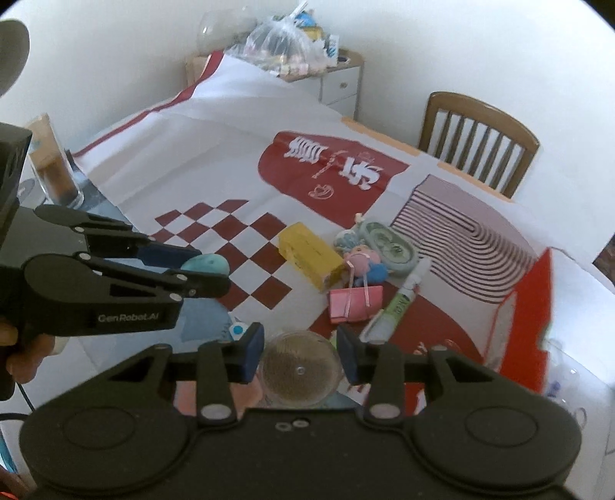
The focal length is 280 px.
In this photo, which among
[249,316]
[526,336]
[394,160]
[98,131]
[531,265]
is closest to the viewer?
[526,336]

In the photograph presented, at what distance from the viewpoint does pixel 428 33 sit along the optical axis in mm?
711

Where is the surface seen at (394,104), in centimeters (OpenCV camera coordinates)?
(38.5, -65.0, 100.6)

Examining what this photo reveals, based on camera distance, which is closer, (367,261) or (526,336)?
(526,336)

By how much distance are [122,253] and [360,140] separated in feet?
1.50

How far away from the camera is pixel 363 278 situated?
0.28 metres

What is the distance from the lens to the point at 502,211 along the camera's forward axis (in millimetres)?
386

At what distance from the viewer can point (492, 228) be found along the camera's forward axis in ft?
1.13

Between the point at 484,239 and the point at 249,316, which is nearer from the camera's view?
the point at 249,316

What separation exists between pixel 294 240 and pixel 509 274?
279 mm

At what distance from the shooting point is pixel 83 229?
150mm

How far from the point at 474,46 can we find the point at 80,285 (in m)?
1.17

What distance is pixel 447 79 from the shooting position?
2.612ft

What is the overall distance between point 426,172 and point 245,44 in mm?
686

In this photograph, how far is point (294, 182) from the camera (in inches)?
15.54

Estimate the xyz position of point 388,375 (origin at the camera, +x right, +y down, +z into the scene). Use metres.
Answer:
(0.024, 0.031, 0.072)

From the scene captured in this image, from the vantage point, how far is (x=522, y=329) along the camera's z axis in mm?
181

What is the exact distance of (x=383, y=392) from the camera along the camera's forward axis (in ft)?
0.21

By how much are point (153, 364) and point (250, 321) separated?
0.19 metres

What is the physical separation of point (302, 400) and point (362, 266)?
18.2cm

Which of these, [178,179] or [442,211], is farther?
[178,179]

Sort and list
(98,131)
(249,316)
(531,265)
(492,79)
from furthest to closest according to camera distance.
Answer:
(492,79) → (98,131) → (531,265) → (249,316)

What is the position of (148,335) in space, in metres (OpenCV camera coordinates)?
(-0.151, 0.072, 0.248)
